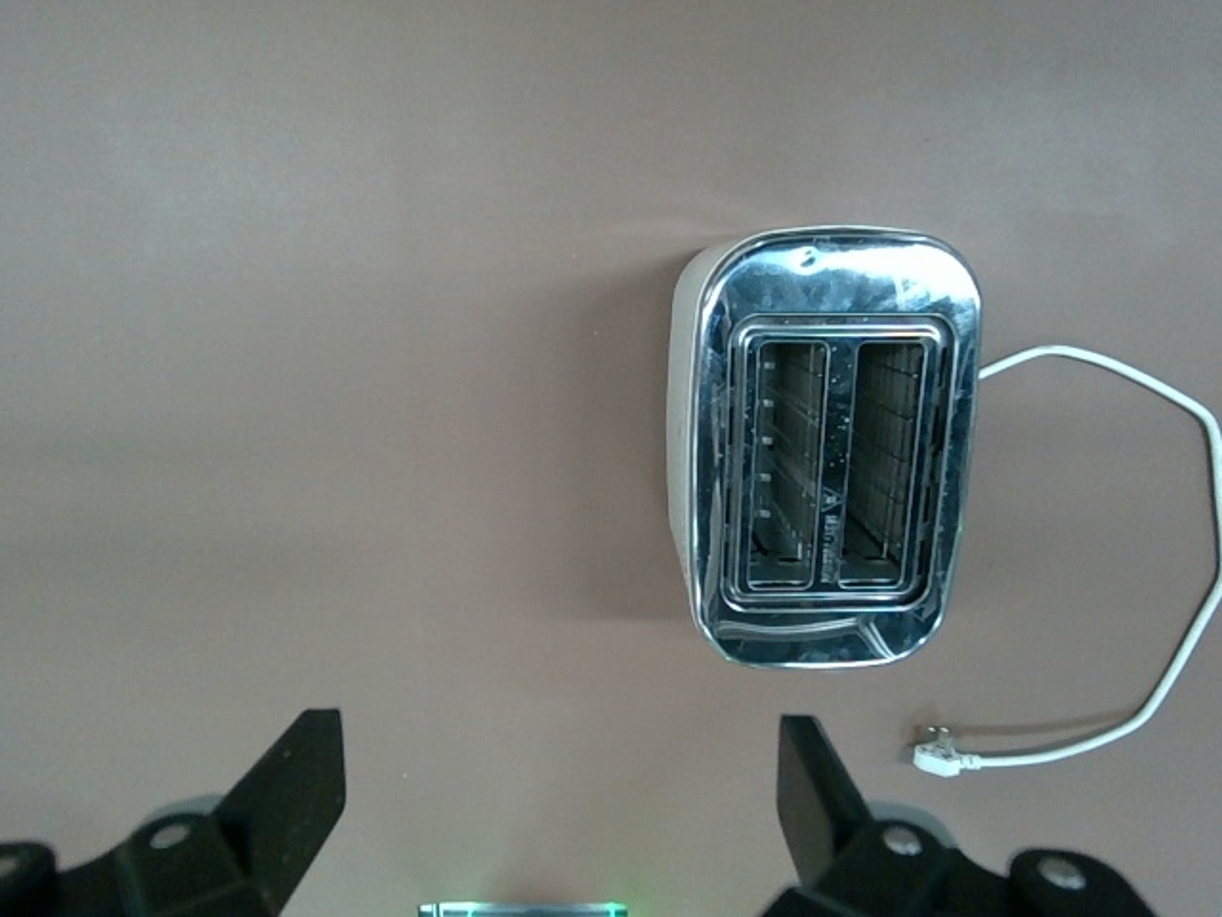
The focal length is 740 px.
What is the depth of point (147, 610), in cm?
60.7
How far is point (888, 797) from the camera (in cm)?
66.7
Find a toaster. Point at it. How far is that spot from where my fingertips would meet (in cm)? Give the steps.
Where the fingertips would meet: at (567, 730), depth ≈ 16.4 cm
Toaster: at (825, 478), depth ≈ 40.7 cm
Ahead = object depth - fingertip depth = 40.7 - 16.4 = 24.3 cm
Right of the fingertips ≈ 12.6 cm
Down from the fingertips ≈ -5.0 cm
Total distance = sqrt(ahead^2 + right^2 + down^2) = sqrt(24.3^2 + 12.6^2 + (-5.0)^2) = 27.8 cm
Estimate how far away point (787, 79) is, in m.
0.52
